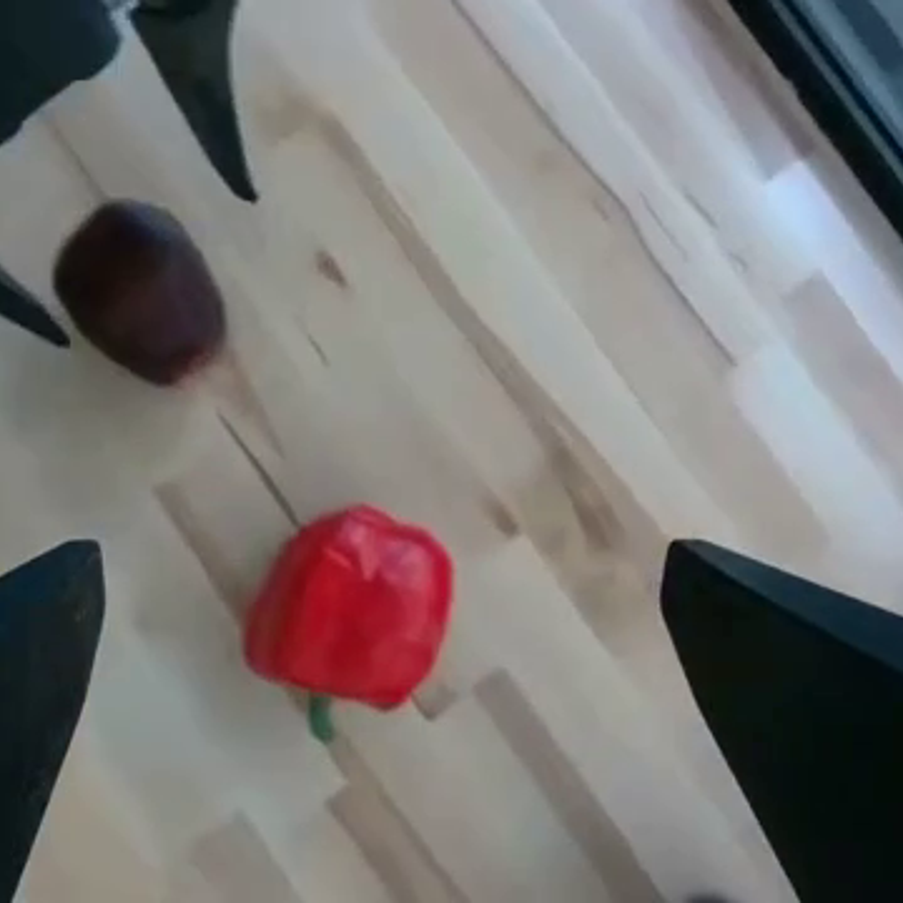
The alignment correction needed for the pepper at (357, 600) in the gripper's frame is 1 millimeter left and 103 millimeters down.
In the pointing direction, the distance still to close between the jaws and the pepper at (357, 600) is 172 millimeters.
